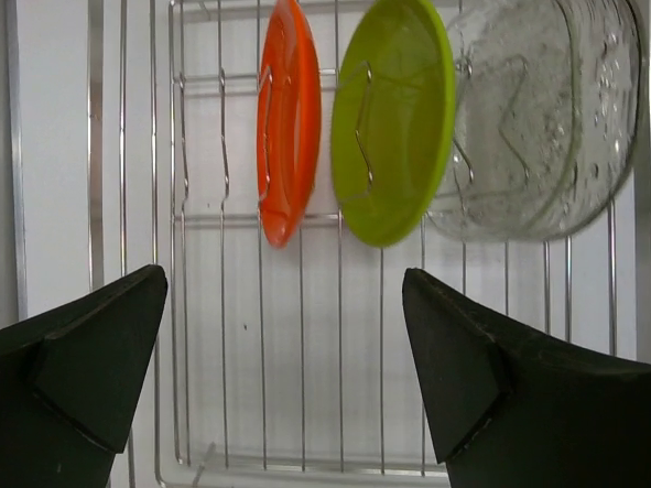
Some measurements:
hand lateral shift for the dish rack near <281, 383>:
0.3 inches to the left
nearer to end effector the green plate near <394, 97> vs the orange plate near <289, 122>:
The orange plate
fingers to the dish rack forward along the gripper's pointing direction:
1.7 inches
